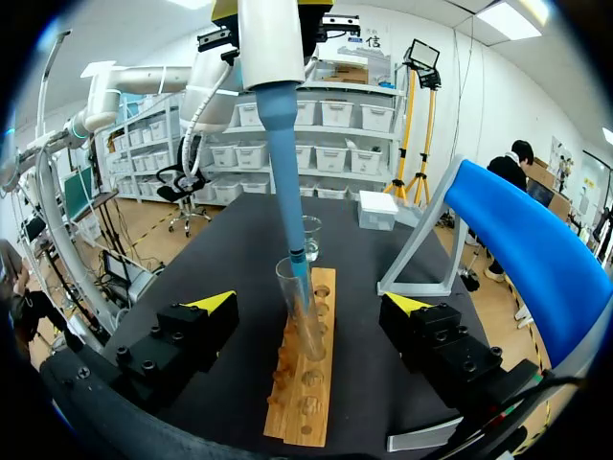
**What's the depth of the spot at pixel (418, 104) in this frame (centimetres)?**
~173.9 cm

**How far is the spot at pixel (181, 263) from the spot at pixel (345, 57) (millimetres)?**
~1932 mm

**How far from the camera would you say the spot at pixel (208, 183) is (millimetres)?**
~2106 mm

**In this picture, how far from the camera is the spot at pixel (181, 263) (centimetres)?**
~40.0 cm

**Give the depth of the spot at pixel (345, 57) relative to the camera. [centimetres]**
~133.6 cm

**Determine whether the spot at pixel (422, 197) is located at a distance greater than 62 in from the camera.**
yep

